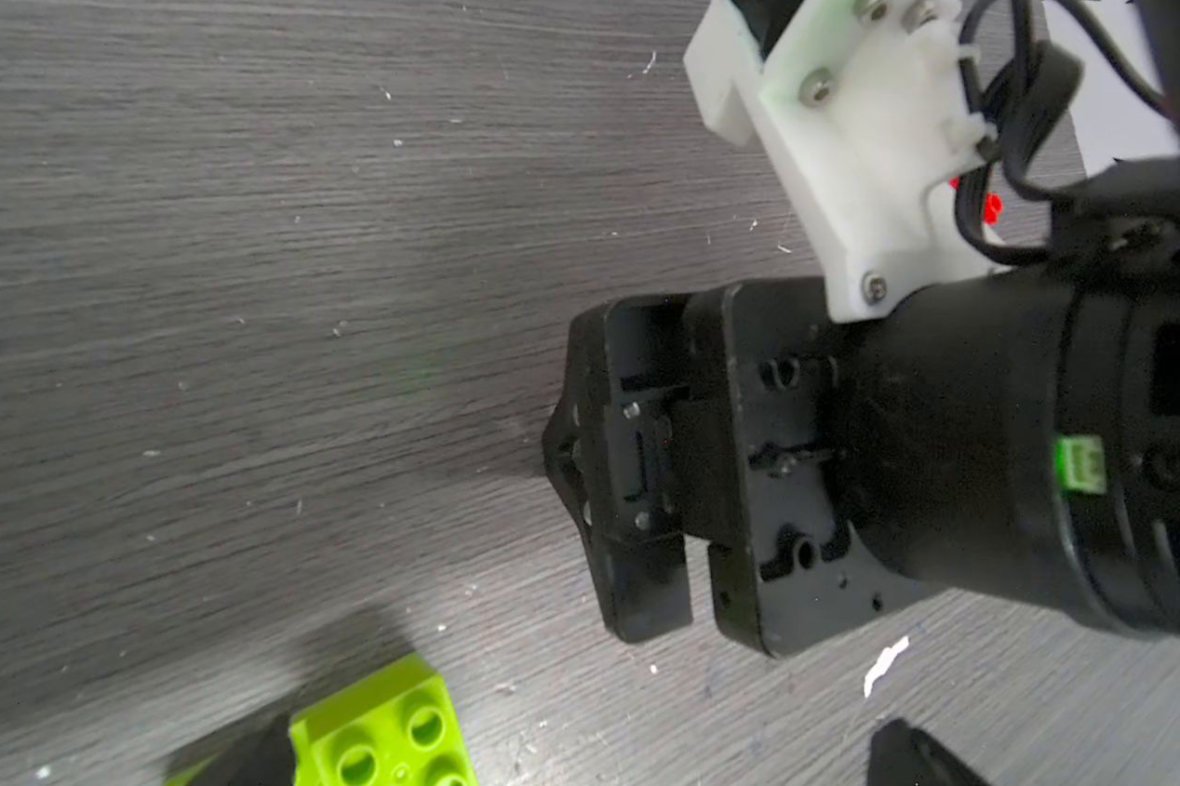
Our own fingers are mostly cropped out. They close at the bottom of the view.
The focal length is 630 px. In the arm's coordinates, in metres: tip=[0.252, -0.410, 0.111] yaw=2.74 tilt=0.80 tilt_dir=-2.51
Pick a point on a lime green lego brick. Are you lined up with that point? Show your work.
Lime green lego brick: pixel (383, 736)
Where the gripper would land if lowered vertically: (443, 690)
Error right in the image ≈ -0.014 m
Error up in the image ≈ -0.009 m
Image right, in the arm's axes = (cos(yaw), sin(yaw)) = (cos(2.74), sin(2.74)) = (-0.920, 0.391)
Image up, in the arm's axes = (-sin(yaw), cos(yaw)) = (-0.391, -0.920)
Move = error right × image right + error up × image up = -0.014 × (-0.920, 0.391) + (-0.009) × (-0.391, -0.920) = (0.016, 0.003) m
Goal = tip + move = (0.252, -0.410) + (0.016, 0.003) = (0.268, -0.407) m
Distance to move = √(0.016² + 0.003²) = 0.016 m
Lined up (within 0.02 m)? 0.016 < 0.02, so yes
